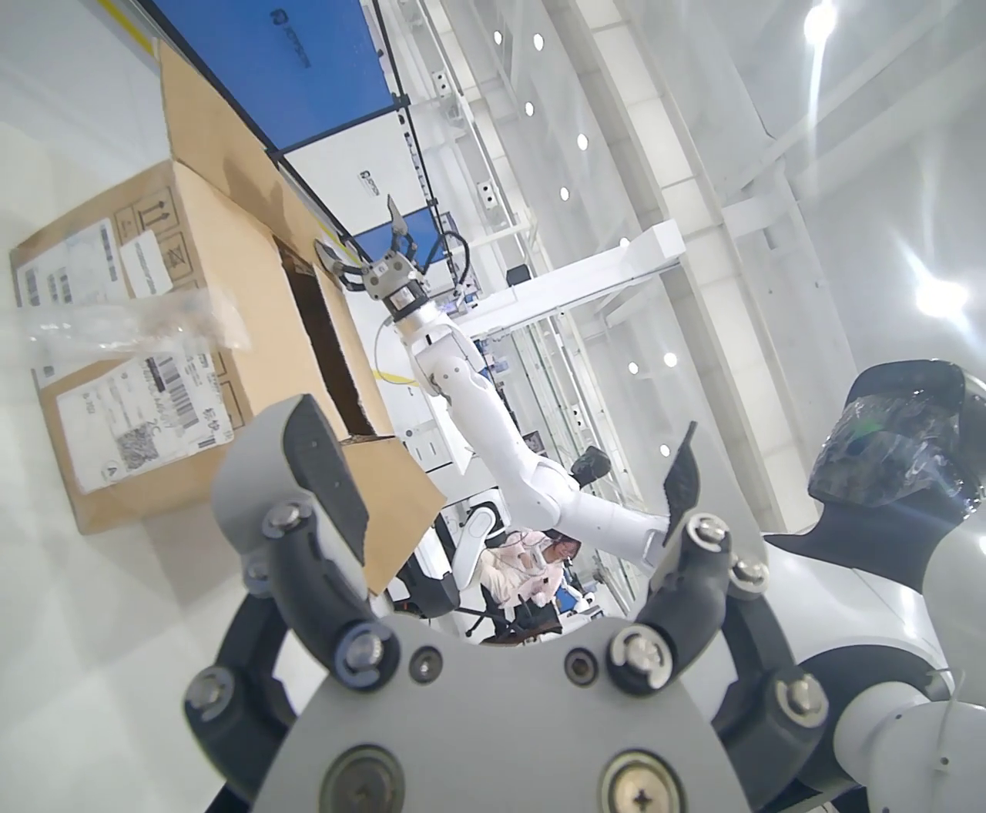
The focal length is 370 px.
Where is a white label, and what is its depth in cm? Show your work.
Pixel: (155, 410)
Opposite edges: (124, 364), (161, 466)
Size in the image = √((161 − 124)² + (466 − 364)²) = 109 px
Real size ≈ 7.2 cm
Depth = focal length × real size ÷ size in the image = 370 × 7.2 ÷ 109 = 24.4 cm
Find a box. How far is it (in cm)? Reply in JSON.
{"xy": [213, 219], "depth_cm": 25.9}
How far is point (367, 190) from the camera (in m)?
3.386
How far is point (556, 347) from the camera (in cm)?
683.5
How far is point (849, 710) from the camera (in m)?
0.276
